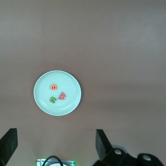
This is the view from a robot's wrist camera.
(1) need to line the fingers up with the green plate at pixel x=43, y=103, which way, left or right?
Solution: left
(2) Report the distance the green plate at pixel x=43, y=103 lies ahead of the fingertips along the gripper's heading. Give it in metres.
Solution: 0.418
